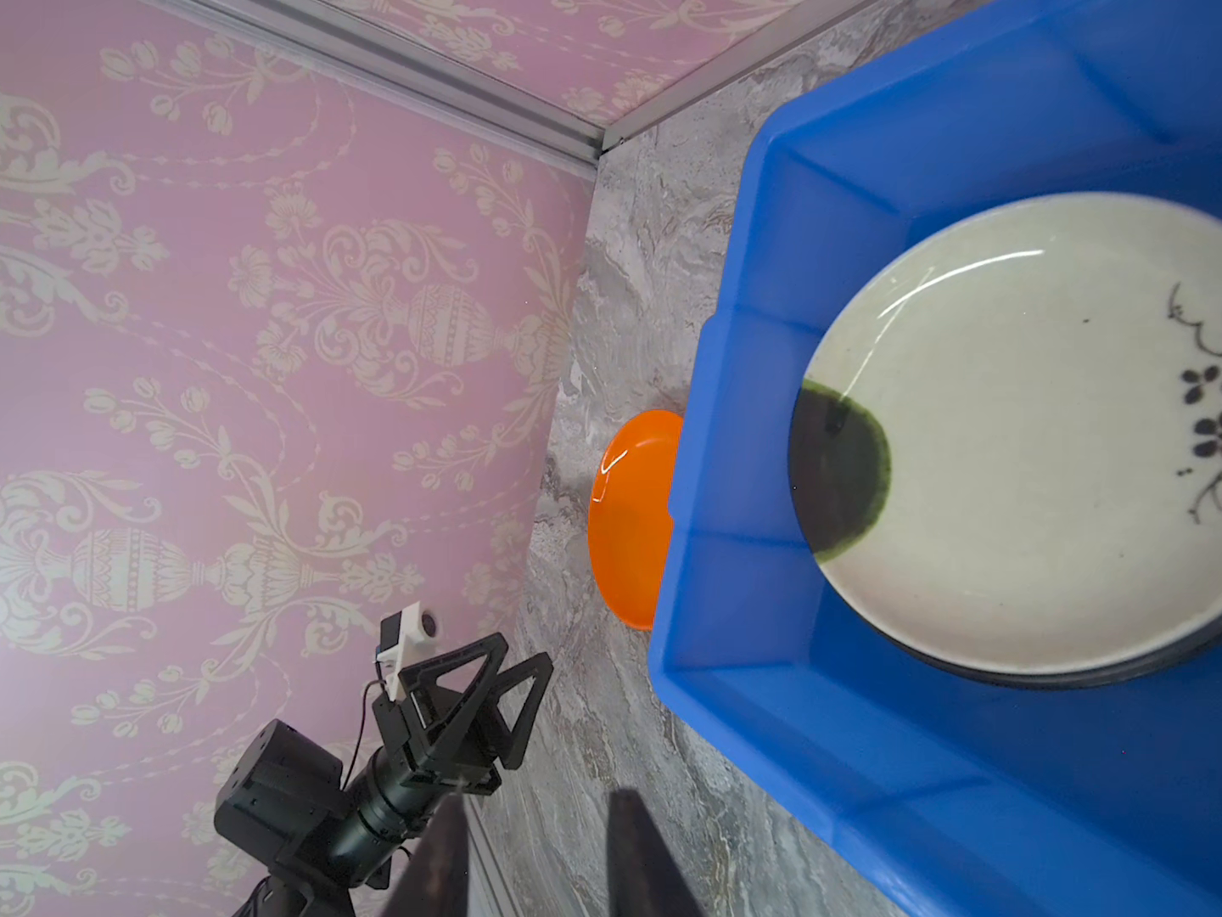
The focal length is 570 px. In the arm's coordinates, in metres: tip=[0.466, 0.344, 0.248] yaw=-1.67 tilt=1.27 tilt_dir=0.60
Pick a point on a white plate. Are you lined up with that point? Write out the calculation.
White plate: at (1053, 507)
Going straight down, the gripper lands at: (1143, 768)
Gap right in the picture ≈ 0.006 m, after correcting for the viewing angle (in raw pixels, the point is left of the landing spot)
Gap up in the picture ≈ 0.080 m
Picture right, in the arm's axes = (cos(yaw), sin(yaw)) = (cos(-1.67), sin(-1.67)) = (-0.099, -0.995)
Picture up, in the arm's axes = (-sin(yaw), cos(yaw)) = (0.995, -0.099)
Move = gap right × picture right + gap up × picture up = 0.006 × (-0.099, -0.995) + 0.080 × (0.995, -0.099) = (0.079, -0.014) m
New position = tip + move = (0.466, 0.344) + (0.079, -0.014) = (0.545, 0.330) m
Length of the move = √(0.079² + (-0.014)²) = 0.080 m
Lined up (within 0.02 m)? 0.080 ≥ 0.02, so no
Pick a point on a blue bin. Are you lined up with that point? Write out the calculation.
Blue bin: at (1104, 836)
Going straight down, the gripper lands at: (1143, 768)
Gap right in the picture ≈ -0.016 m
Gap up in the picture ≈ -0.021 m
Picture right, in the arm's axes = (cos(yaw), sin(yaw)) = (cos(-1.67), sin(-1.67)) = (-0.099, -0.995)
Picture up, in the arm's axes = (-sin(yaw), cos(yaw)) = (0.995, -0.099)
Move = gap right × picture right + gap up × picture up = -0.016 × (-0.099, -0.995) + (-0.021) × (0.995, -0.099) = (-0.019, 0.018) m
New position = tip + move = (0.466, 0.344) + (-0.019, 0.018) = (0.447, 0.362) m
Length of the move = √((-0.019)² + 0.018²) = 0.026 m
Lined up (within 0.02 m)? 0.026 ≥ 0.02, so no
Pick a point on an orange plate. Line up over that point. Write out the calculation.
Orange plate: at (629, 525)
Going straight down, the gripper lands at: (1143, 768)
Gap right in the picture ≈ -0.256 m
Gap up in the picture ≈ 0.150 m
Picture right, in the arm's axes = (cos(yaw), sin(yaw)) = (cos(-1.67), sin(-1.67)) = (-0.099, -0.995)
Picture up, in the arm's axes = (-sin(yaw), cos(yaw)) = (0.995, -0.099)
Move = gap right × picture right + gap up × picture up = -0.256 × (-0.099, -0.995) + 0.150 × (0.995, -0.099) = (0.175, 0.240) m
New position = tip + move = (0.466, 0.344) + (0.175, 0.240) = (0.641, 0.584) m
Length of the move = √(0.175² + 0.240²) = 0.297 m
Already lined up (within 0.02 m)? 0.297 ≥ 0.02, so no
